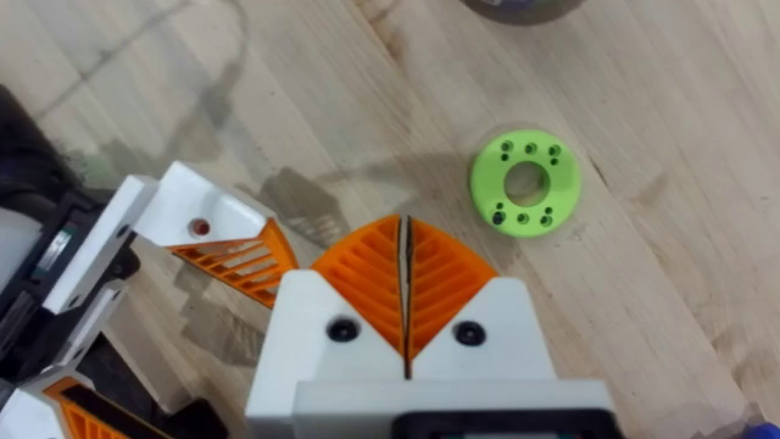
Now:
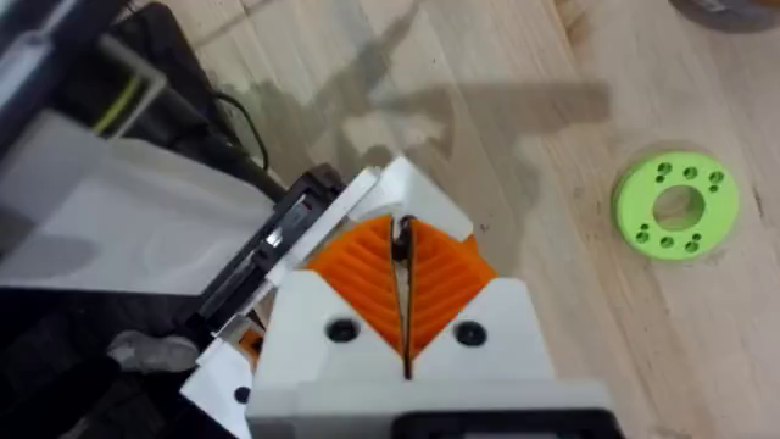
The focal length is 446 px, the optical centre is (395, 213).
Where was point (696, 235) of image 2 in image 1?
[548, 209]
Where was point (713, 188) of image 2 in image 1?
[553, 161]
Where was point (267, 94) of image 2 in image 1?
[117, 152]
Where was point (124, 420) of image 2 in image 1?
out of view
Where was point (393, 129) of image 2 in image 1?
[247, 166]
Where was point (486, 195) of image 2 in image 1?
[350, 213]
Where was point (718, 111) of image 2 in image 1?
[539, 95]
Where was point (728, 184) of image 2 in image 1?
[566, 156]
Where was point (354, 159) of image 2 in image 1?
hidden
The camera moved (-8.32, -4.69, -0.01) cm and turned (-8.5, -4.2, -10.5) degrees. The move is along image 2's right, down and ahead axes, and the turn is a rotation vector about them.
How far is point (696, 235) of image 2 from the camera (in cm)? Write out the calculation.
Match in image 1: (548, 209)
Lens distortion: small
With the camera's turn undone = (548, 209) rotated by (8.5, 4.2, 10.5) degrees = (591, 174)
Disparity in x = 591 - 696 = -105 px
Pixels from centre = 591 - 395 = 196 px
Depth = (focal length * move right - pixels from centre * move ahead) / disparity = (446 * (-8.32) - 196 * (-0.01)) / (-105) = (-3710.72 - (-1.96)) / (-105) = -3708.76 / (-105) = 35.3 cm
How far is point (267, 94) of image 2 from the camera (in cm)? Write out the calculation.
Match in image 1: (117, 152)
Lens distortion: small
With the camera's turn undone = (117, 152) rotated by (8.5, 4.2, 10.5) degrees = (172, 40)
Disparity in x = 172 - 267 = -95 px
Pixels from centre = 172 - 395 = -223 px
Depth = (focal length * move right - pixels from centre * move ahead) / disparity = (446 * (-8.32) - (-223) * (-0.01)) / (-95) = (-3710.72 - 2.23) / (-95) = -3712.95 / (-95) = 39.1 cm
